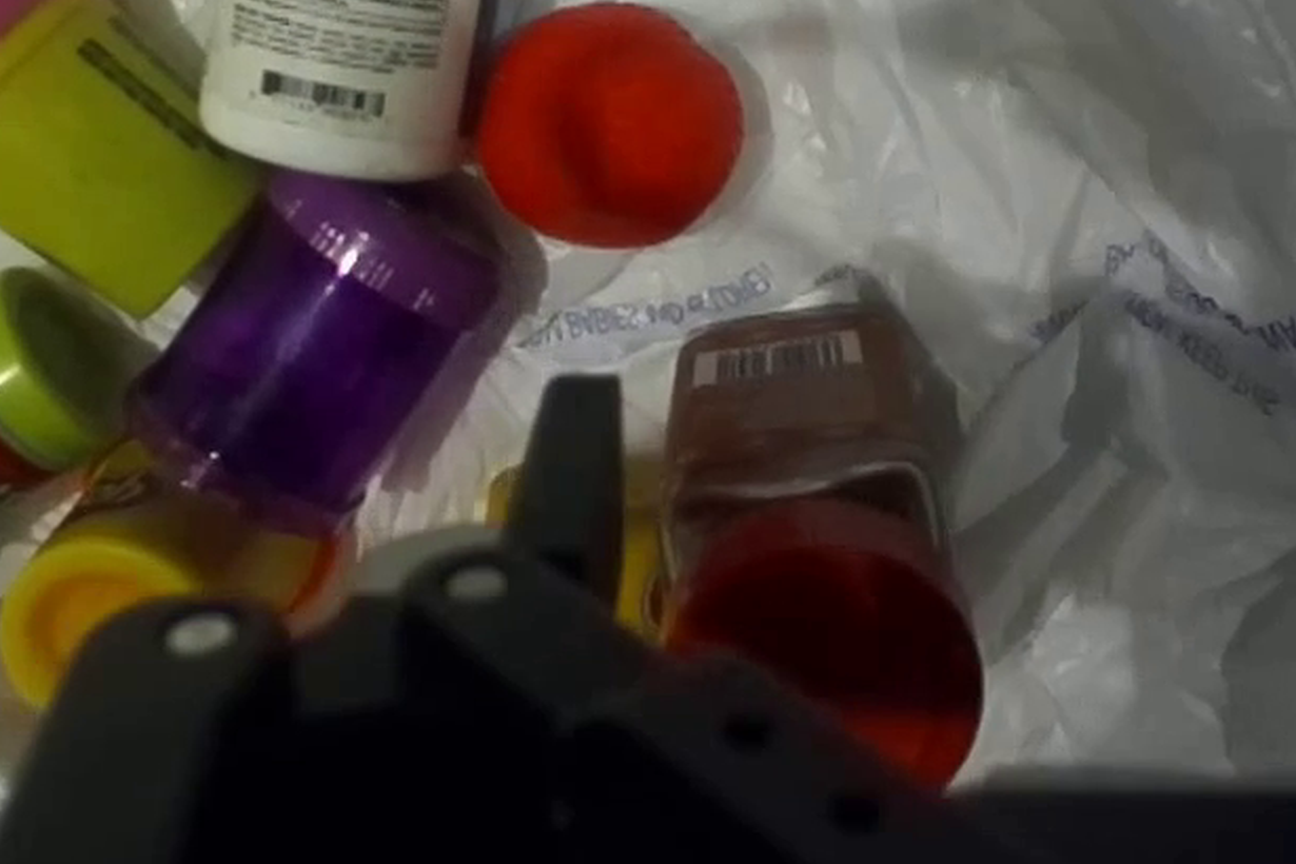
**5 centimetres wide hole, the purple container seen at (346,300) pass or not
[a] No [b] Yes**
[b] Yes

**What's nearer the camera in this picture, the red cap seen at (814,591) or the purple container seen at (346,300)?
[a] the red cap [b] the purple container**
[a] the red cap

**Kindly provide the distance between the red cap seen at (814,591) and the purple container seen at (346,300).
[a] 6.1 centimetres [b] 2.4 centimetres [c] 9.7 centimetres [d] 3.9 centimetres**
[c] 9.7 centimetres

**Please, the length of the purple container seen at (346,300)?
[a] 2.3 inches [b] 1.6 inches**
[a] 2.3 inches

